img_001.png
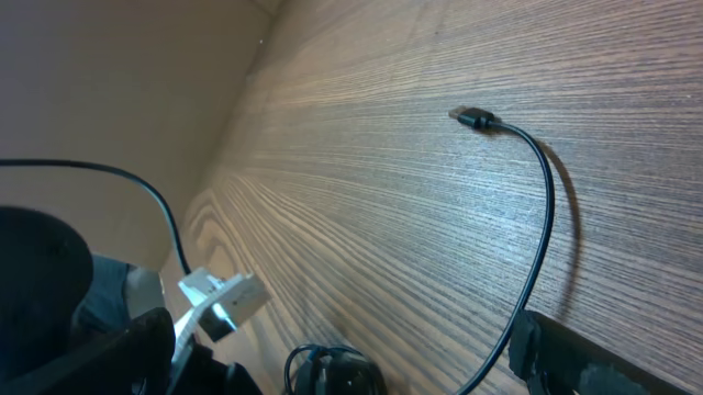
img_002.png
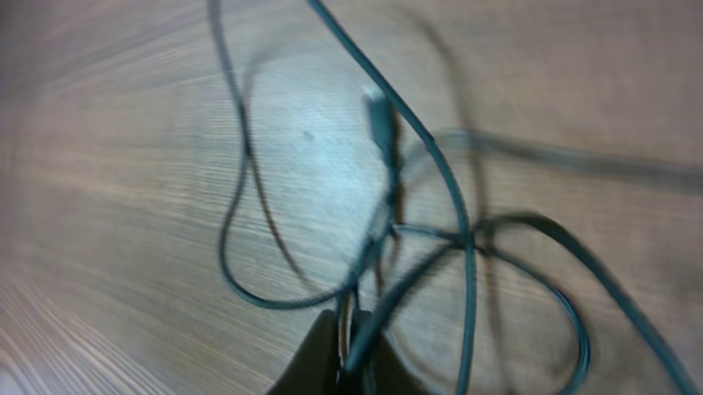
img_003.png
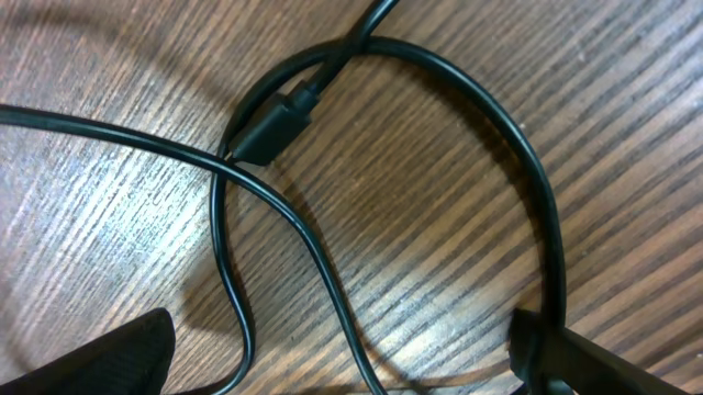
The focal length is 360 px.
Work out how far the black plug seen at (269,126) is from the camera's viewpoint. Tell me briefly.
It's 3.0 in away.
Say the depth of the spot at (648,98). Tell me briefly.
2.9 in or so.
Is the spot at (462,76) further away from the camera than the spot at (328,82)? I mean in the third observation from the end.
no
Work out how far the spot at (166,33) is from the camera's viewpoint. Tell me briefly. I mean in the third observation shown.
The camera is 3.0 in from the spot at (166,33).
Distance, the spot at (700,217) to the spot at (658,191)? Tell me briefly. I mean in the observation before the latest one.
Somewhere around 0.5 in.
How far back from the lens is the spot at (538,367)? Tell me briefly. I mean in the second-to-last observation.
Looks like 5.3 in.
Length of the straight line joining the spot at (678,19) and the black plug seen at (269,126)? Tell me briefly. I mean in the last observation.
Around 3.3 in.
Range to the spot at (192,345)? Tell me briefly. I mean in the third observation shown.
It's about 4.2 in away.
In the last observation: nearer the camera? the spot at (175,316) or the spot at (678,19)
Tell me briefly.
The spot at (678,19), by the look of it.
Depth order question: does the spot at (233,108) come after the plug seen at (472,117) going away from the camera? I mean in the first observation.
yes
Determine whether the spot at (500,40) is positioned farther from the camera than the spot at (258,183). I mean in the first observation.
no
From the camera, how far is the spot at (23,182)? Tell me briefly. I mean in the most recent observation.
Looks like 3.6 in.
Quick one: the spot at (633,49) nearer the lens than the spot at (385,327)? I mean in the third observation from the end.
yes
